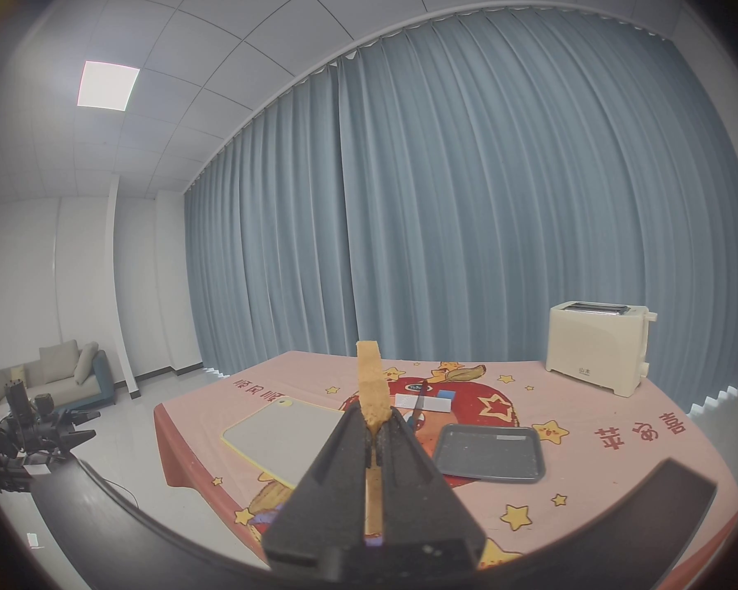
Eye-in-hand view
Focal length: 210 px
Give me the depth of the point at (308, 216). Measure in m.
Roughly 1.411 m.
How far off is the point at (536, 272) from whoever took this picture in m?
Roughly 0.837 m.
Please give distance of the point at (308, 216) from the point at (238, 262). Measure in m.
Roughly 1.017 m.
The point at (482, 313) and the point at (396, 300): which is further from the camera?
The point at (396, 300).
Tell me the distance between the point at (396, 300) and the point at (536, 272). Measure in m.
Roughly 0.737 m.
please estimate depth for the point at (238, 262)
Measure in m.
Roughly 1.903 m.
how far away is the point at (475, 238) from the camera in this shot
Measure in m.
Roughly 0.952 m.
